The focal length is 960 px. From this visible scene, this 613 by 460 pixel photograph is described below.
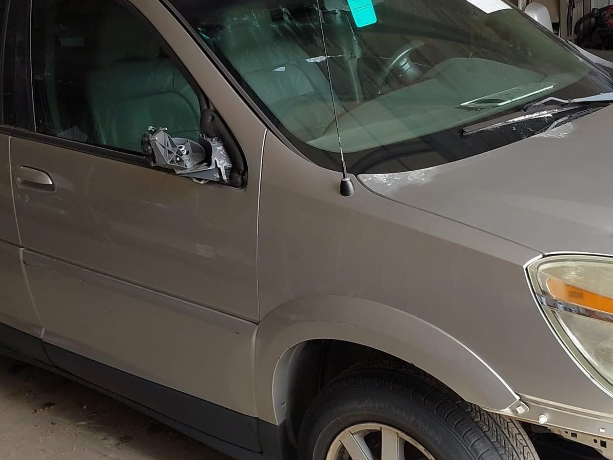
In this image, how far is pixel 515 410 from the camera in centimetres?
203

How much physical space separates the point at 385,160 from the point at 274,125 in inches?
11.9

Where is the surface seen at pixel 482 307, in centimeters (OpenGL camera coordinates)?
(38, -17, -204)

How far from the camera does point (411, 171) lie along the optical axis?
7.60 feet

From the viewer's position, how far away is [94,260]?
9.47 ft

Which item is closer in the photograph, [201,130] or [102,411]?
[201,130]

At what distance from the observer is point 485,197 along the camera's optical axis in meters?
2.18

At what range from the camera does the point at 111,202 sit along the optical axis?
9.01 ft

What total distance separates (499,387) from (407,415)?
0.30 metres

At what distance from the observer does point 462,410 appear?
87.1 inches

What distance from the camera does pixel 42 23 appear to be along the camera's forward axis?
299 centimetres

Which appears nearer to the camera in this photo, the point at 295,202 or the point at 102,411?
the point at 295,202

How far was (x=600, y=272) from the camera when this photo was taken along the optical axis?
1.95m

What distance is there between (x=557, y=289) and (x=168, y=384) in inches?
52.3

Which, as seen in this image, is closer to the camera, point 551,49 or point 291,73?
point 291,73

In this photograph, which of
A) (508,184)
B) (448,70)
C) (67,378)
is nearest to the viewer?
(508,184)

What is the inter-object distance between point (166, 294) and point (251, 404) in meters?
0.39

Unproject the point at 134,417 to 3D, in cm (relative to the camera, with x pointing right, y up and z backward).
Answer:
(-65, -71, -363)

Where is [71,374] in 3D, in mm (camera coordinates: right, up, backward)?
(-788, -486, -3257)

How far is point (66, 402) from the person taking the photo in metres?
3.82

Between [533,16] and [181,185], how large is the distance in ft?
5.31

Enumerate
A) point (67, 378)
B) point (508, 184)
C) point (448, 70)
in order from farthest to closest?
point (67, 378)
point (448, 70)
point (508, 184)

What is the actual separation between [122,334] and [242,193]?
2.44 feet
